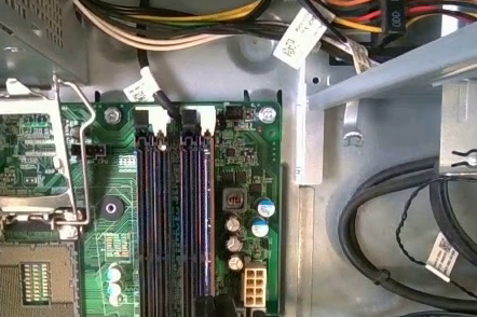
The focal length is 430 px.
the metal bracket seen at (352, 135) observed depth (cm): 18
